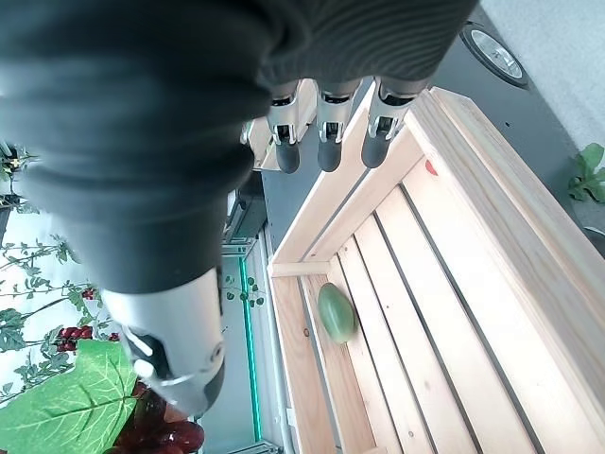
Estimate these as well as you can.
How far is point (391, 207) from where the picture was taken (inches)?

Its depth is about 16.0 in.

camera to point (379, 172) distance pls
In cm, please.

36.7 cm from the camera.

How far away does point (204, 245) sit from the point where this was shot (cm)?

It's roughly 6.4 cm from the lens.

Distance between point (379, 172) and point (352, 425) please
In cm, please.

approx 37.6 cm

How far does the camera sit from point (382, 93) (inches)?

The camera is 5.3 in from point (382, 93).

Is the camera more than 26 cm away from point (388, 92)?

No.

